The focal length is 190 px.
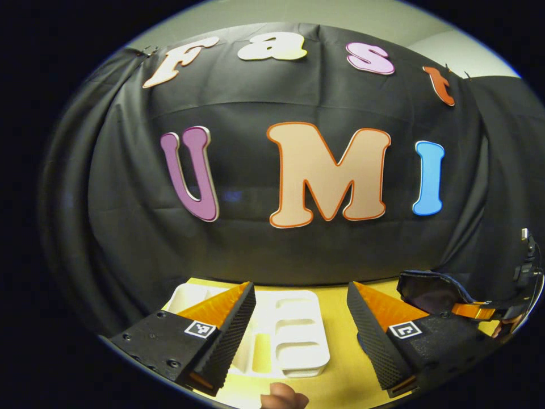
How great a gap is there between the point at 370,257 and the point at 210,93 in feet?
2.747

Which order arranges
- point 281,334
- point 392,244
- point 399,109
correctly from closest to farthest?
point 281,334 < point 399,109 < point 392,244

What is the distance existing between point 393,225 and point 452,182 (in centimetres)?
35.6

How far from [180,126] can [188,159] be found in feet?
0.439

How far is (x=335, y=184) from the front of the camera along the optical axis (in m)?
0.466

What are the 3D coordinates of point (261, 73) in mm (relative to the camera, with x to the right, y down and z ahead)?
(-58, -475, 440)

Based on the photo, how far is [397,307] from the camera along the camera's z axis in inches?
3.01

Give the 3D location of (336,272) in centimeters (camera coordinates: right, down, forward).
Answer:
(22.2, 27.9, 58.1)

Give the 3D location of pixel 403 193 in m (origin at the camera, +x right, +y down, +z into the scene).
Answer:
(0.415, -0.042, 0.471)

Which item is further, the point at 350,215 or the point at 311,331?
the point at 350,215

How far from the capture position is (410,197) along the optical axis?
0.472 meters

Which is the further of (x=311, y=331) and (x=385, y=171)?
(x=385, y=171)

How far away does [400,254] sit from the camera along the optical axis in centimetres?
53.4

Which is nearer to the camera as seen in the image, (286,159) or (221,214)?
(286,159)

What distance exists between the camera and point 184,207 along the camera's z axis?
577mm

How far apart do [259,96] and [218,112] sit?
5.28 inches

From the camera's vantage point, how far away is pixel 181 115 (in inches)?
19.05

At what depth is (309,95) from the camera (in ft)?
1.448

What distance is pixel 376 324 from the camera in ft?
0.212

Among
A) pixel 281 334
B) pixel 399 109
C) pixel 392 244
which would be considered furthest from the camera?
pixel 392 244

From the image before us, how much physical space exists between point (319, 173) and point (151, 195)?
0.581 metres

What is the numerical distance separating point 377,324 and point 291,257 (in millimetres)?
525

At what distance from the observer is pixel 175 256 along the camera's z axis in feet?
2.182
